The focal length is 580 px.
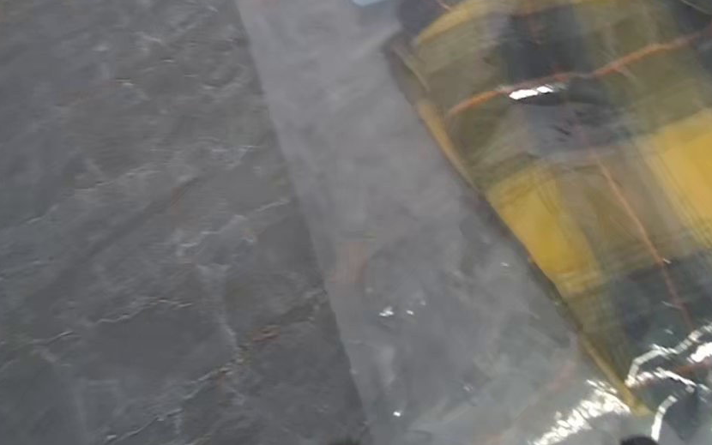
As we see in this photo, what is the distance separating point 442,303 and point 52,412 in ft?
0.591

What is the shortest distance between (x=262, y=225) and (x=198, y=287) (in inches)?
1.57

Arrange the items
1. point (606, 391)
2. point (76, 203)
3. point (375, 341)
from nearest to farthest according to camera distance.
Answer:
point (606, 391) → point (375, 341) → point (76, 203)

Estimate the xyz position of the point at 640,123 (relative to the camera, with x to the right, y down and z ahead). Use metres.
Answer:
(0.140, -0.045, 0.260)

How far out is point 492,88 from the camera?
0.939 ft

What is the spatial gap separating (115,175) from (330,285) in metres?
0.134

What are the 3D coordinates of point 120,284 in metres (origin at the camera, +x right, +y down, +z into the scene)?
(-0.109, 0.025, 0.317)

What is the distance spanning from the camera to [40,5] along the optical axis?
38.9 centimetres

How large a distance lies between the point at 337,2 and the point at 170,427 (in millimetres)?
221

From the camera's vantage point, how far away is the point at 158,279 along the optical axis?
1.028ft

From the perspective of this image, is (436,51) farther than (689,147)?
Yes

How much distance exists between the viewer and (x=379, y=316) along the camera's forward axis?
0.919 feet

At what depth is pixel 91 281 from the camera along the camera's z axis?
321 millimetres

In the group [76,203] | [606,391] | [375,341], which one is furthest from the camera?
[76,203]

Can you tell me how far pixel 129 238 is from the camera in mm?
324

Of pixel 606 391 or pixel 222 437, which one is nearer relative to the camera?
pixel 606 391

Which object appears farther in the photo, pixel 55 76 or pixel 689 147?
pixel 55 76

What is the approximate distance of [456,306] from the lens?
10.71 inches

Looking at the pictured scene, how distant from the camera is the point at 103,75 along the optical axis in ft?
1.183

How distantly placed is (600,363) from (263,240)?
17.0 cm

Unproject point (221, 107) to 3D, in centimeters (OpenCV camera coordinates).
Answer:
(-7.0, -6.1, 33.6)

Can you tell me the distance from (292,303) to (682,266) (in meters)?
0.183

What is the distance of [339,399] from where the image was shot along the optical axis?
274 millimetres
